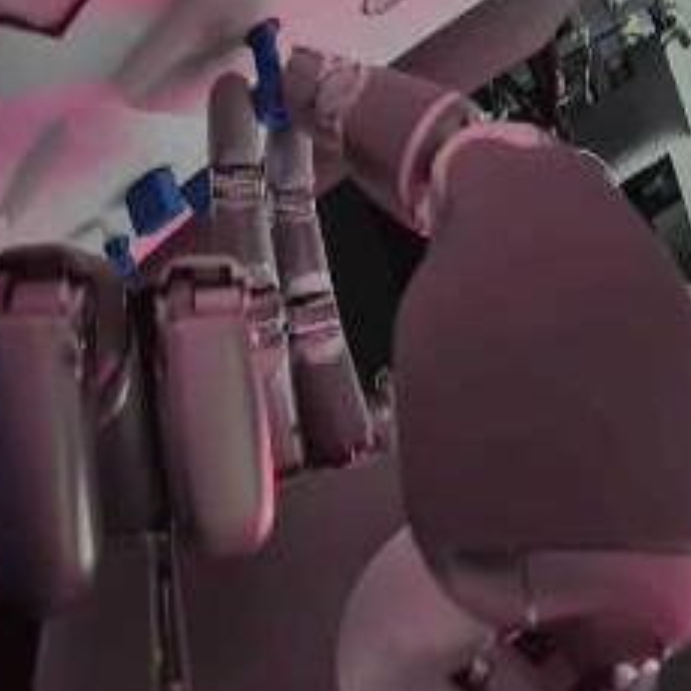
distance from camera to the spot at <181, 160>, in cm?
16.6 cm
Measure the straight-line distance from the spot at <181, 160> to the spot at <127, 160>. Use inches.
1.2 in
